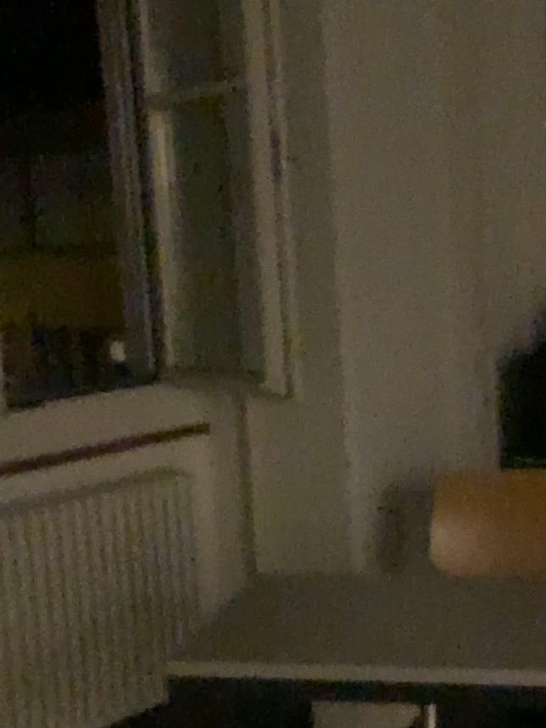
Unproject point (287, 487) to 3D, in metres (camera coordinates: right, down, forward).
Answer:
(0.04, 0.34, 3.80)

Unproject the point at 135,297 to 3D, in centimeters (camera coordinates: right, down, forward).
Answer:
(-39, -19, 392)

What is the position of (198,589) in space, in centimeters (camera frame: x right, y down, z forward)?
(-21, 63, 383)

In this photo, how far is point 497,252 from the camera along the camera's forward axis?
4.31 m

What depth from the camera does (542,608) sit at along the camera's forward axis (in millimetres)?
2697

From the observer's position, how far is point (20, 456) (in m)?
3.52

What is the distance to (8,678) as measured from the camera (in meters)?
3.35

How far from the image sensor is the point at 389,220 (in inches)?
153

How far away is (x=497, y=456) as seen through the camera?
421cm

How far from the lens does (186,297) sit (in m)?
3.83

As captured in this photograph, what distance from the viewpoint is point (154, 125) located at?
3.83 m

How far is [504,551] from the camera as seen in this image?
11.1 ft
